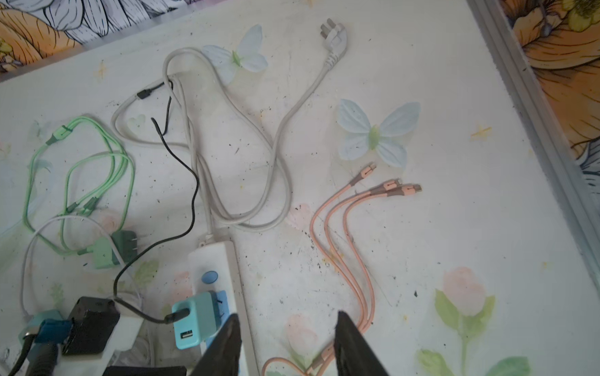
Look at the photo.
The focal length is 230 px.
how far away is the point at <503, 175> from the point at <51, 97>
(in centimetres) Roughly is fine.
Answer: 71
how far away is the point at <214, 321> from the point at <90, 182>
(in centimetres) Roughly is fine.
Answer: 30
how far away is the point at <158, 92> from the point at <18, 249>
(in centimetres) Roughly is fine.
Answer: 32
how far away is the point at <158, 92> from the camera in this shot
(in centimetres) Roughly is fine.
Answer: 37
